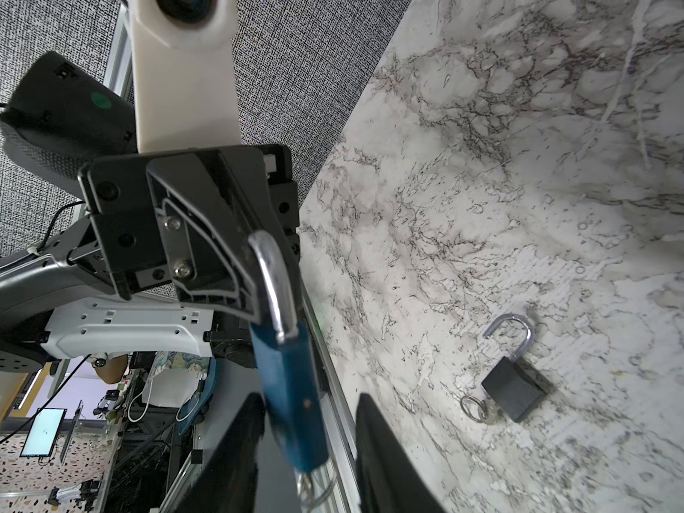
Input: Judging by depth only, is the open shackle at <529, 331> nearer to the viewer than the blue padlock at <293, 400>? Write 1 for yes and 0 for no.
Output: 0
Input: which one closer to camera, the spot at pixel <103, 313> or the spot at pixel <608, 38>?
Output: the spot at pixel <608, 38>
Input: camera to the spot at pixel <51, 280> distance pls
Round it.
Output: about 24 centimeters
